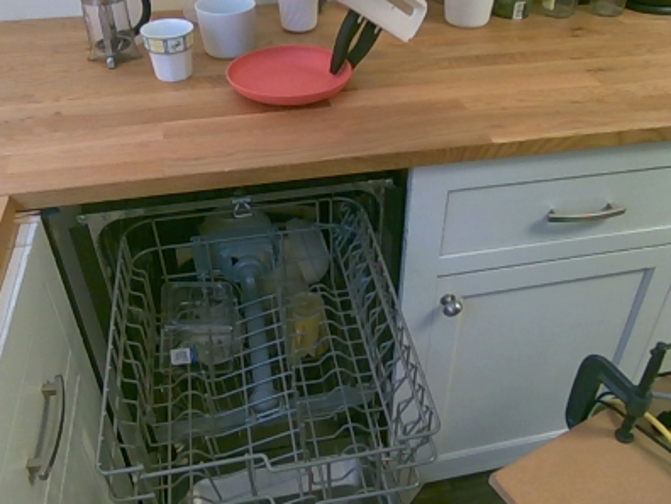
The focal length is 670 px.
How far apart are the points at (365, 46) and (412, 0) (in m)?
0.10
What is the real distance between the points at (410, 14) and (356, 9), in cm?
11.4
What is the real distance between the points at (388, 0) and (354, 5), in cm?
6.6
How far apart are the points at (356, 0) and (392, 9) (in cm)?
7.7
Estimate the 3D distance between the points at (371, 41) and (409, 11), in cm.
8.0
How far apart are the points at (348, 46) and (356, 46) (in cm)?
3.6
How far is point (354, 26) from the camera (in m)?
1.04
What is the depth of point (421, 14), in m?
1.09
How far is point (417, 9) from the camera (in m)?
1.09
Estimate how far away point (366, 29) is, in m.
1.07
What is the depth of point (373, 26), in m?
1.06
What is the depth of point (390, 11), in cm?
105.5
